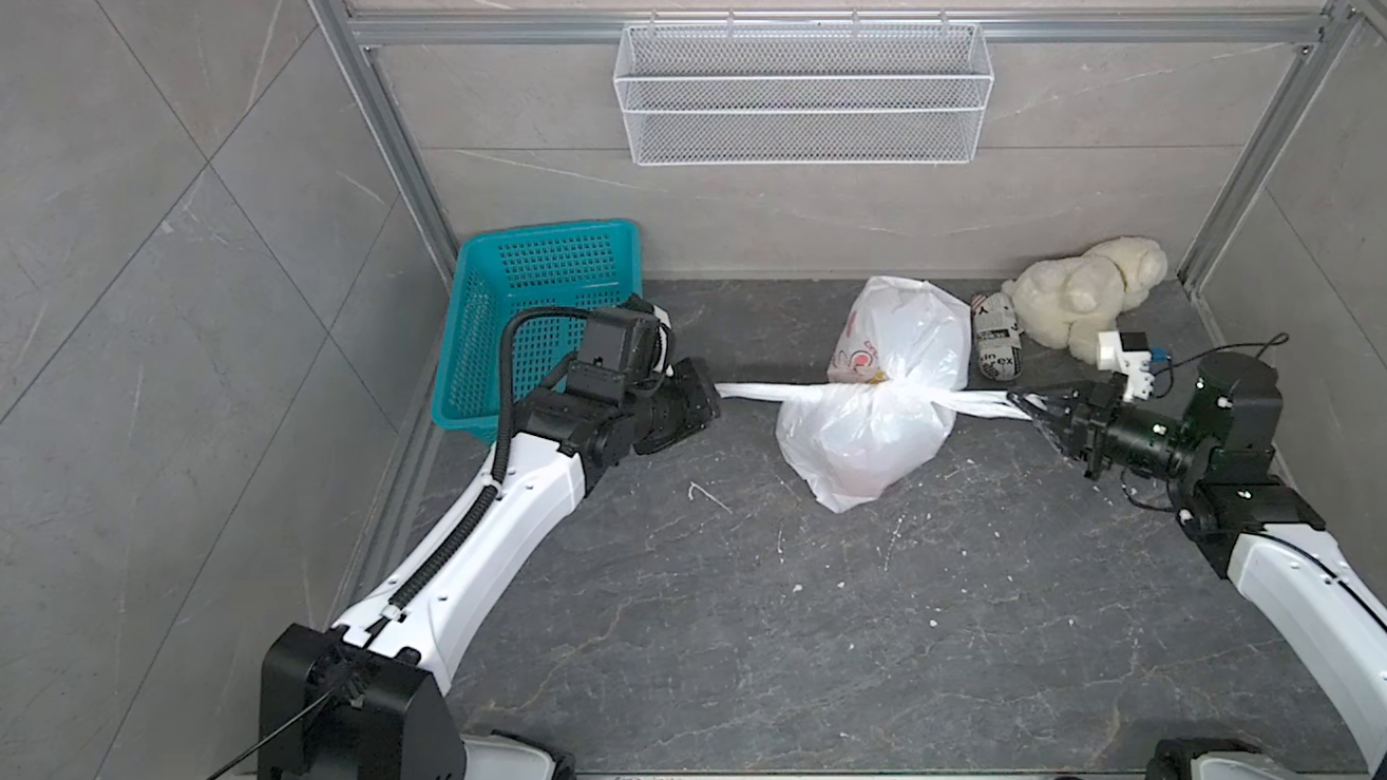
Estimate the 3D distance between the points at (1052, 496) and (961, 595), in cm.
18.7
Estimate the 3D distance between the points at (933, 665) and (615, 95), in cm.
73.4
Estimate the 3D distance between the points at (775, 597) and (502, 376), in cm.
45.9
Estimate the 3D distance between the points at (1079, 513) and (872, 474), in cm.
34.0
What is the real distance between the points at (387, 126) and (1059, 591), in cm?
103.4
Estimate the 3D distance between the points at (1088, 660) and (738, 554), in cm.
41.6
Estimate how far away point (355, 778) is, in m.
0.414
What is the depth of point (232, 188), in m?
0.770
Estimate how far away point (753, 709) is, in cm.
82.7
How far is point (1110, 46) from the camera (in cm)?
96.8
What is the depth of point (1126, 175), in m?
1.116
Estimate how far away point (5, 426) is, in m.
0.554
